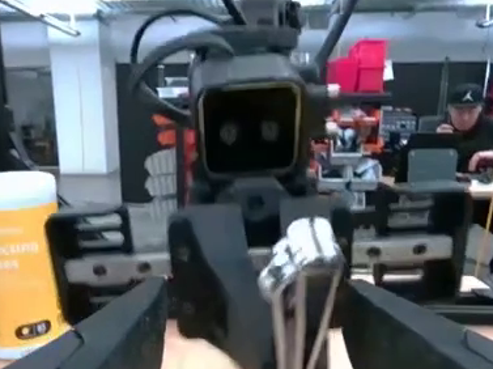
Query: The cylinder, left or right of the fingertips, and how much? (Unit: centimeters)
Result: 23.4 left
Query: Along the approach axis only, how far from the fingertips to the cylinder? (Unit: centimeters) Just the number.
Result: 34.1
